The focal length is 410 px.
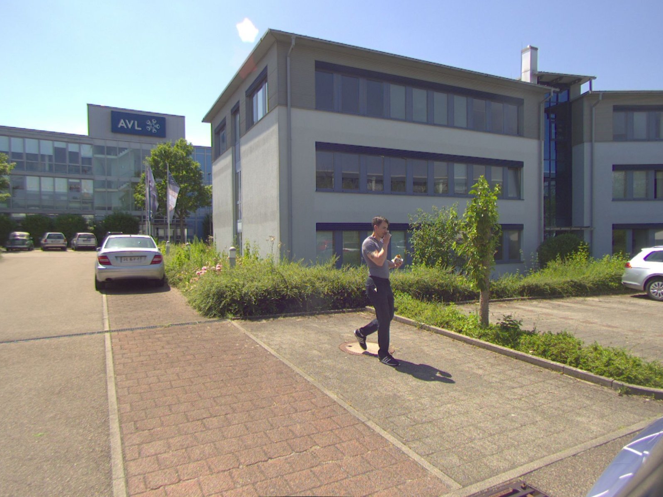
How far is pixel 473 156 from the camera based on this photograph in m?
20.6

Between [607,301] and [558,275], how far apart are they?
1807 mm

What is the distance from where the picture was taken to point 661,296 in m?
11.6

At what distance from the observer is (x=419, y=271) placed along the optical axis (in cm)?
993

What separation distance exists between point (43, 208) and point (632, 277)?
46731 mm

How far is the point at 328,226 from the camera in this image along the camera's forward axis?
17.0 meters

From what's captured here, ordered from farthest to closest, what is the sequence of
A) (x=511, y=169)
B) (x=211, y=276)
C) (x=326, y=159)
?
(x=511, y=169)
(x=326, y=159)
(x=211, y=276)

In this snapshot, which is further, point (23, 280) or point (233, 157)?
point (233, 157)

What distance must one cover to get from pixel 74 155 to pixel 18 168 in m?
7.98

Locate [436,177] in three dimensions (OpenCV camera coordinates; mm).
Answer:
(4898, -3246, 19720)

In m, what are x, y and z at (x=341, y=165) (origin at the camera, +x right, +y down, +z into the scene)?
(0.38, -3.39, 17.38)

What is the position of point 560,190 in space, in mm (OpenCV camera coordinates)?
(13569, -3343, 25338)

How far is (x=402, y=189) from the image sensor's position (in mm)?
18922

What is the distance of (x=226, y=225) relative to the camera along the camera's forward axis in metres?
24.1

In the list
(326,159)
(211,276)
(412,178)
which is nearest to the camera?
(211,276)

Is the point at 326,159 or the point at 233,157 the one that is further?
the point at 233,157

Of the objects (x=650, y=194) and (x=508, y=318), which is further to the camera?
(x=650, y=194)

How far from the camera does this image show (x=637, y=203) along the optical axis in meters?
24.0

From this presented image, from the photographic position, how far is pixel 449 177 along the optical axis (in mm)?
20206

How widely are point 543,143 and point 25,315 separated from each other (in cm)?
2388

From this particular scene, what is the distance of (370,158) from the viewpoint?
1810 cm

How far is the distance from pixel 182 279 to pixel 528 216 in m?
18.7

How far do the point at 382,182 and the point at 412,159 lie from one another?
77.3 inches
